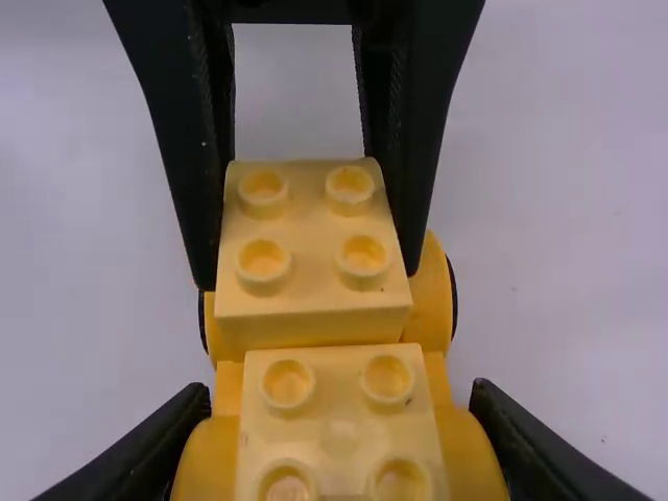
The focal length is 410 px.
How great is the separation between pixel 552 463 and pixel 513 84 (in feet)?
0.629

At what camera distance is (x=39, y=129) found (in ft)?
0.562

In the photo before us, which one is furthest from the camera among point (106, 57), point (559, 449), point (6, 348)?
point (106, 57)

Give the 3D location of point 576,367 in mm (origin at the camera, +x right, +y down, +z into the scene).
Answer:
(69, 32, 116)

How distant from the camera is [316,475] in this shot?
0.062 meters

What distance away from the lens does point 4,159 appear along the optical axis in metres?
0.160

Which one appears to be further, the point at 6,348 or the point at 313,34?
the point at 313,34

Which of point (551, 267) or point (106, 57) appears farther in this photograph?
point (106, 57)

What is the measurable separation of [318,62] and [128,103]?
0.093 meters

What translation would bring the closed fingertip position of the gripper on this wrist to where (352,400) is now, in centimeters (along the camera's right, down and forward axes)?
(0.2, -1.0, -2.6)

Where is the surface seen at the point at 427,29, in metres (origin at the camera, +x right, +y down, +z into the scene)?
(0.015, -0.037, 0.066)

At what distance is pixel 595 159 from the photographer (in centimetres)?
17.0

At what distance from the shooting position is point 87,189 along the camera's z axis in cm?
15.2

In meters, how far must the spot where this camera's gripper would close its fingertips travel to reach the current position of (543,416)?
0.057

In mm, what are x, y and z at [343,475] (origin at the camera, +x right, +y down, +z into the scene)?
(1, 34, 62)

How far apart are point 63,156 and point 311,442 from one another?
160mm

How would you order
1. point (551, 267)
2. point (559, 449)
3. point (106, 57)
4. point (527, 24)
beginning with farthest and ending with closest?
point (527, 24) > point (106, 57) > point (551, 267) > point (559, 449)

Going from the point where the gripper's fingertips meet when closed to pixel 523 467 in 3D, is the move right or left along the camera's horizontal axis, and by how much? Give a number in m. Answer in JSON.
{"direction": "right", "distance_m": 0.030}

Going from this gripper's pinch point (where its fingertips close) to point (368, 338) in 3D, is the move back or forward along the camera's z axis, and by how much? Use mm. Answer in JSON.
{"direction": "back", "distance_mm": 18}

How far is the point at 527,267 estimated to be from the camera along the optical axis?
13.6cm

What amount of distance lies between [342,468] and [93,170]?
0.491 ft

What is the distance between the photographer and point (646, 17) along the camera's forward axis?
24.9cm

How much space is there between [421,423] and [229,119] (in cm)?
7.5

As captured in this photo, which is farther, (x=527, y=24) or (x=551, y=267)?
(x=527, y=24)

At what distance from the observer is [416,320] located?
9.2 centimetres

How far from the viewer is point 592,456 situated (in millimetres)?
102

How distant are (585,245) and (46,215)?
0.190m
